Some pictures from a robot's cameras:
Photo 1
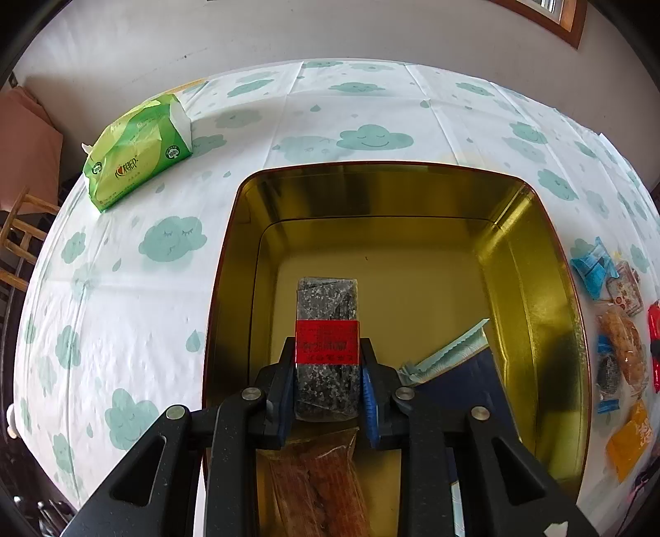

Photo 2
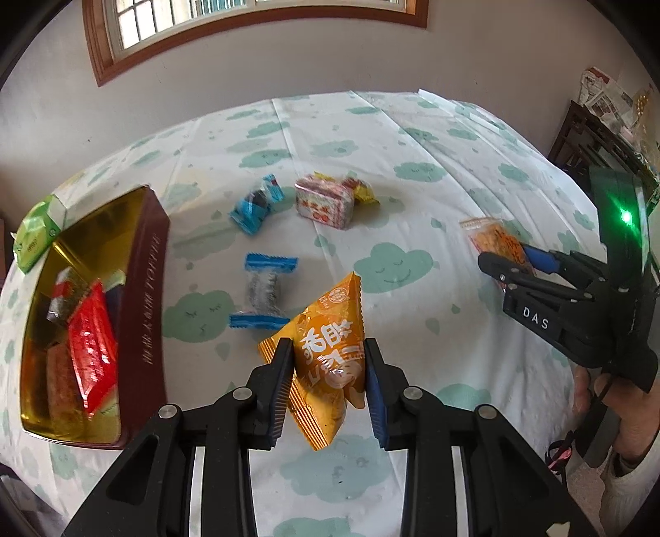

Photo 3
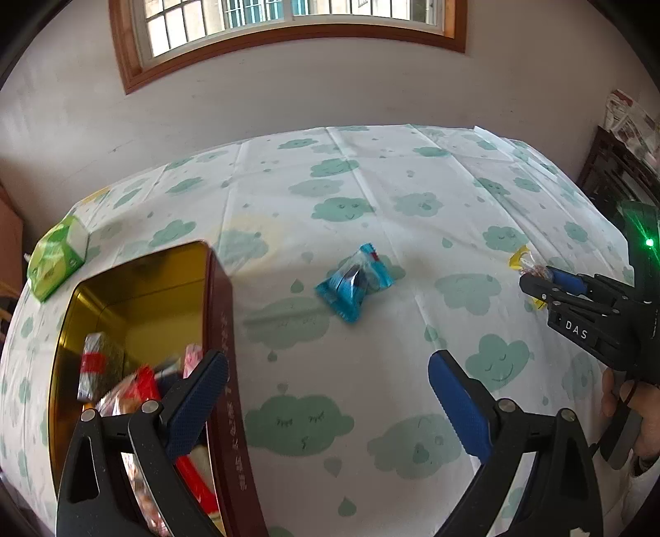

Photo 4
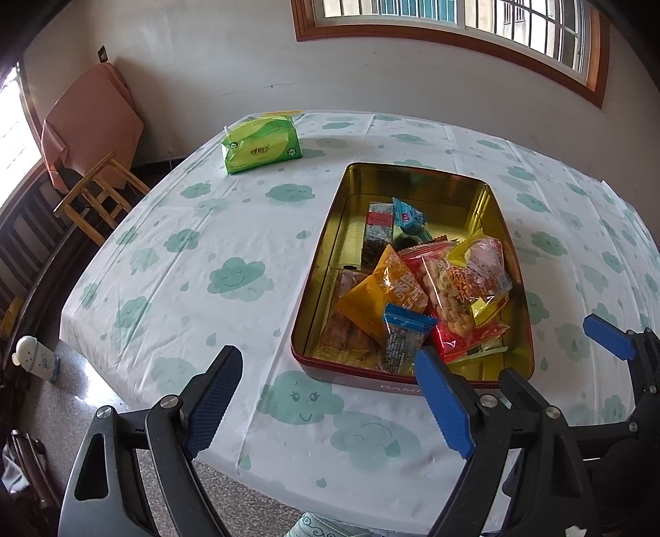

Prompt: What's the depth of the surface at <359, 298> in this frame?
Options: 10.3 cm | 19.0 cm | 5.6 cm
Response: 19.0 cm

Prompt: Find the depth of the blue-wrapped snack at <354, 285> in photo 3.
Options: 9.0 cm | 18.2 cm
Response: 18.2 cm

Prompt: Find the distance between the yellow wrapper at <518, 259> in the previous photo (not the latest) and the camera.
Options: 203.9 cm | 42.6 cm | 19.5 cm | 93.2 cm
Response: 19.5 cm

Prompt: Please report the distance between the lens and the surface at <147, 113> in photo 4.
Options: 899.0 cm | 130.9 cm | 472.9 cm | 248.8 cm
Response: 130.9 cm

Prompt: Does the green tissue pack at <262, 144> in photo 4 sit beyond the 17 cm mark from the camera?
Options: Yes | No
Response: Yes

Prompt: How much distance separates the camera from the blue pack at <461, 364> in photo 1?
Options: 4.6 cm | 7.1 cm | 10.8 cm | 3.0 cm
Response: 10.8 cm

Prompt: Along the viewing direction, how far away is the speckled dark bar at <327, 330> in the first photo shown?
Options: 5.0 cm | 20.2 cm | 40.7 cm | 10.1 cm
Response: 10.1 cm

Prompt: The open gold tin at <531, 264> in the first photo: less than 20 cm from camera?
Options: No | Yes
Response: Yes

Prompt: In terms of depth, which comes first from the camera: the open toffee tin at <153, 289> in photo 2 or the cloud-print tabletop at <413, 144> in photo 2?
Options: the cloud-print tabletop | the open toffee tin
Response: the open toffee tin

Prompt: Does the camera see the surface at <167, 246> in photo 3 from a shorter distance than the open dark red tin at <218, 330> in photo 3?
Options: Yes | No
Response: No

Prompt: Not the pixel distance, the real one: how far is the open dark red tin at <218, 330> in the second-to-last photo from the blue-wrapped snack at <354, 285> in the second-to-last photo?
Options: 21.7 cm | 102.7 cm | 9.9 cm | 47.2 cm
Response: 9.9 cm

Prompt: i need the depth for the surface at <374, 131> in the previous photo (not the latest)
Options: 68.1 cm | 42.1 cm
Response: 42.1 cm

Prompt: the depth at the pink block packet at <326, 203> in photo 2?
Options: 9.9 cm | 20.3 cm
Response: 20.3 cm

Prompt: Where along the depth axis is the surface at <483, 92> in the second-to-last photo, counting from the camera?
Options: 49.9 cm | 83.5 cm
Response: 83.5 cm

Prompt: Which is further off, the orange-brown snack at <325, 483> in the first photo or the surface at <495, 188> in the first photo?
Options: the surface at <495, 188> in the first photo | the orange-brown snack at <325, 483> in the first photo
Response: the surface at <495, 188> in the first photo

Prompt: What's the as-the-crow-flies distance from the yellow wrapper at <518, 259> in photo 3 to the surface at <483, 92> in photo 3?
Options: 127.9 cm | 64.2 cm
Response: 127.9 cm

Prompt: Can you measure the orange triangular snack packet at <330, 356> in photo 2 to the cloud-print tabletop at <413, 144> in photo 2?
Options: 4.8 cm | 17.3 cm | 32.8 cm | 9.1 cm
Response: 32.8 cm

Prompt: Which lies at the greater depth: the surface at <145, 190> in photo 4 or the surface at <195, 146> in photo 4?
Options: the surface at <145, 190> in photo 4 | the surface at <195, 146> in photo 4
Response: the surface at <195, 146> in photo 4

